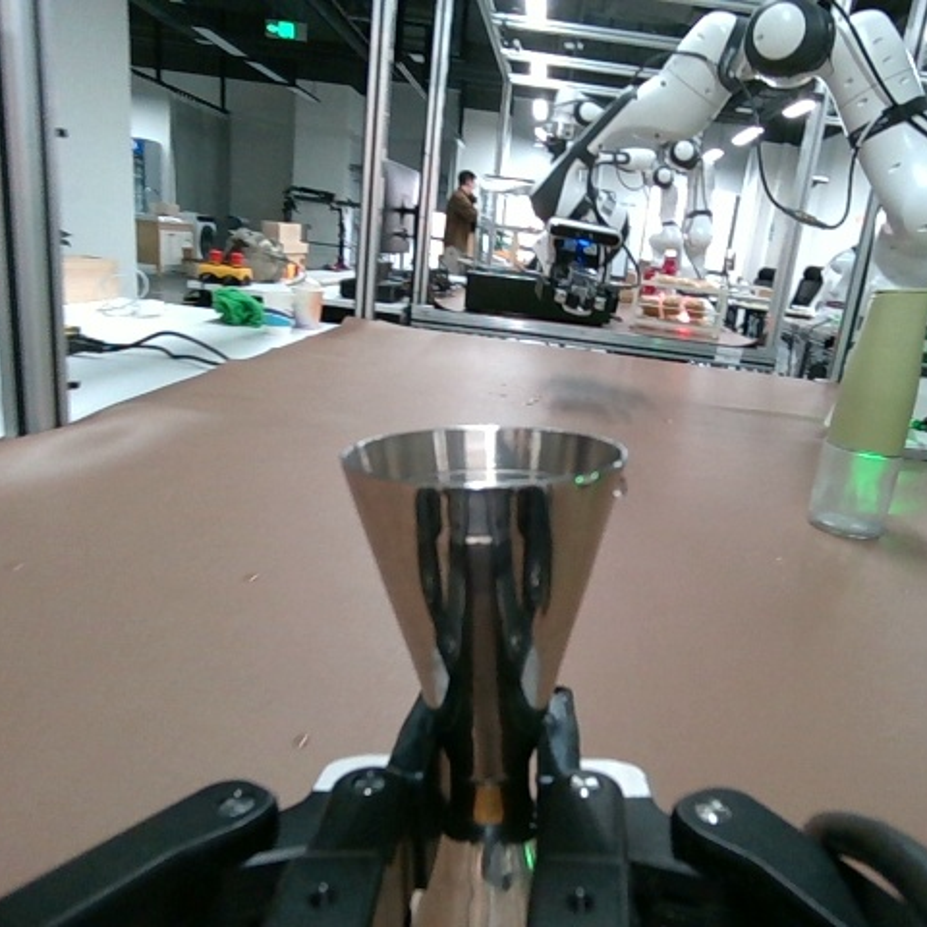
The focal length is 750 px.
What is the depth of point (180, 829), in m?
0.105
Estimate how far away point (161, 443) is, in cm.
73.0
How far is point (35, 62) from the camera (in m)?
0.586
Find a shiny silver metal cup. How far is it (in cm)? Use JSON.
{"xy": [485, 516], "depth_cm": 9.8}
